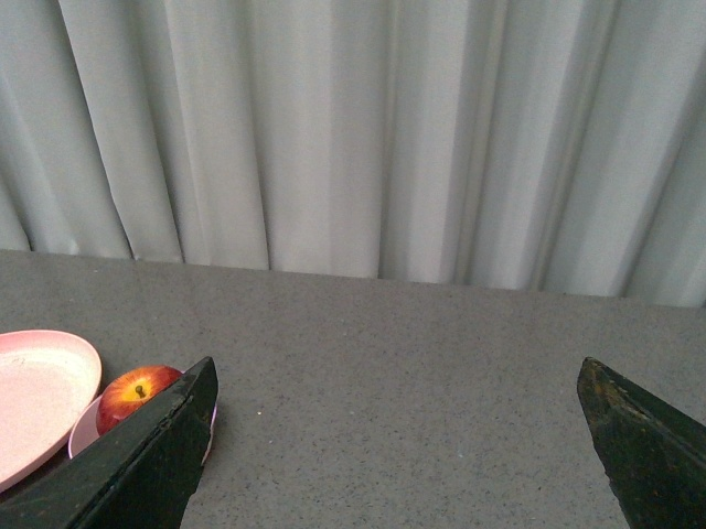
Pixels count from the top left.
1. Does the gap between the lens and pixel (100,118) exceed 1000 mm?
Nope
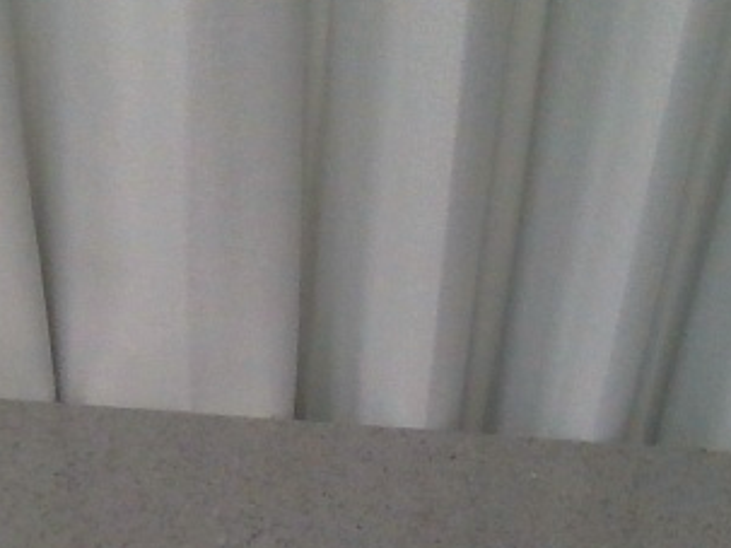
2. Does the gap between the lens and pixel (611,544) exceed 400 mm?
Yep
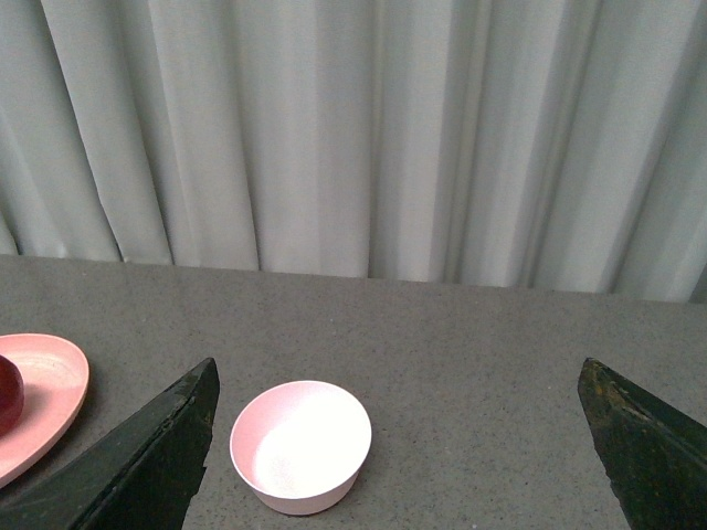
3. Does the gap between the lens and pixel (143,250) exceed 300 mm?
Yep
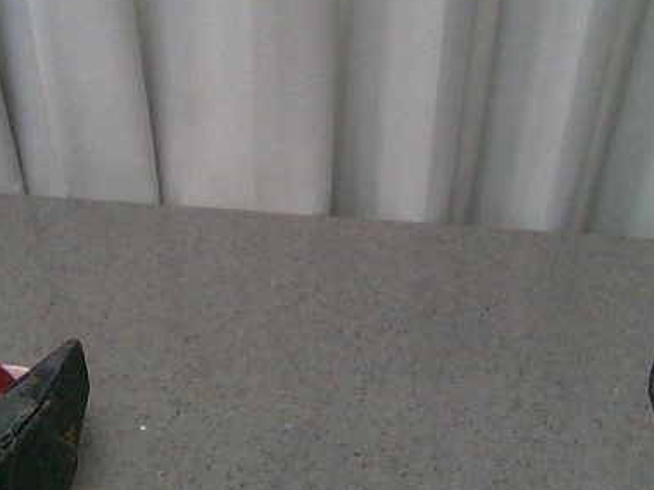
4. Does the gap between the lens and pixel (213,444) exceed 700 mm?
Nope
